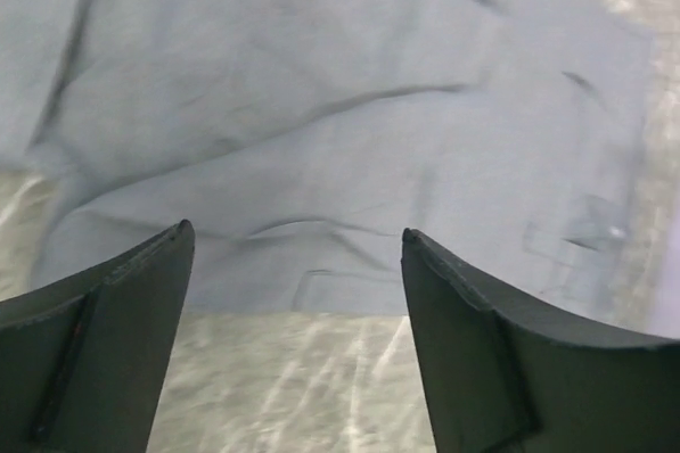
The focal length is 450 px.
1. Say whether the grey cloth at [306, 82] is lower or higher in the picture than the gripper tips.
Higher.
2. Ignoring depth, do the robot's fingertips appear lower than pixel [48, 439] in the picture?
No.
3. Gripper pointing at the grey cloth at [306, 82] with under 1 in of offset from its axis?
No.
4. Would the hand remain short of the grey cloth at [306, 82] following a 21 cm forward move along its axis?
No.
